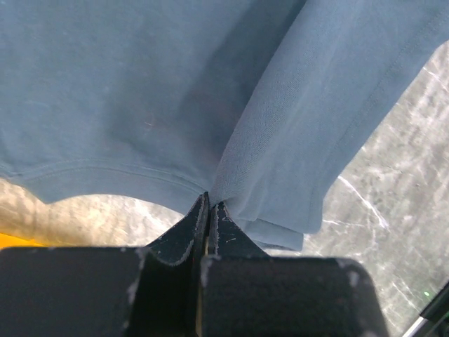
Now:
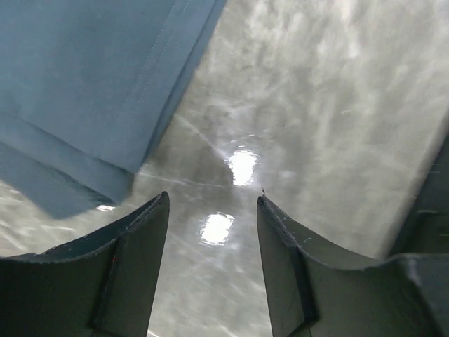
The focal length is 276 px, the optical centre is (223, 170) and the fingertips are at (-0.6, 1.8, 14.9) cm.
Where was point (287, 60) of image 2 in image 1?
[432, 139]
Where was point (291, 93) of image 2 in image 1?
[427, 163]
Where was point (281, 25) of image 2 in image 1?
[435, 114]
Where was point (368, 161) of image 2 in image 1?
out of view
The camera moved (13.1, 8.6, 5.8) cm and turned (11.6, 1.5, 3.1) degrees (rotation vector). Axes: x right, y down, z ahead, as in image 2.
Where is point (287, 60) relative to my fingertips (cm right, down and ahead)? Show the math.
Same point in image 1: (432, 139)
Lens distortion: small
With the camera's turn undone = (432, 139) rotated by (-11.6, -1.5, -3.1) degrees = (419, 184)
Shift in x = 419 - 287 = 132 px
Pixels from centre = 419 - 223 = 196 px
Depth = (focal length * move right - pixels from centre * move ahead) / shift = (276 * 13.1 - 196 * 5.8) / 132 = (3615.6 - 1136.8) / 132 = 2478.8 / 132 = 18.8 cm
Right of the camera = (x - centre x) * depth / focal length = (287 - 223) * 18.8 / 276 = 4.4 cm
Down from the camera = (y - centre y) * depth / focal length = (60 - 170) * 18.8 / 276 = -7.5 cm
Offset = (right, down, depth) - fingertips = (4.4, -7.5, 18.8) - (-0.6, 1.8, 14.9) = (5.0, -9.3, 3.9) cm
Would the fingertips close on that exact spot? no
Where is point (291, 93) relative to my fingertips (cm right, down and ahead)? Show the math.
Same point in image 1: (427, 163)
Lens distortion: small
With the camera's turn undone = (427, 163) rotated by (-11.6, -1.5, -3.1) degrees = (419, 208)
Shift in x = 419 - 291 = 128 px
Pixels from centre = 419 - 223 = 196 px
Depth = (focal length * move right - pixels from centre * move ahead) / shift = (276 * 13.1 - 196 * 5.8) / 128 = (3615.6 - 1136.8) / 128 = 2478.8 / 128 = 19.4 cm
Right of the camera = (x - centre x) * depth / focal length = (291 - 223) * 19.4 / 276 = 4.8 cm
Down from the camera = (y - centre y) * depth / focal length = (93 - 170) * 19.4 / 276 = -5.4 cm
Offset = (right, down, depth) - fingertips = (4.8, -5.4, 19.4) - (-0.6, 1.8, 14.9) = (5.4, -7.2, 4.5) cm
Would the fingertips close on that exact spot? no
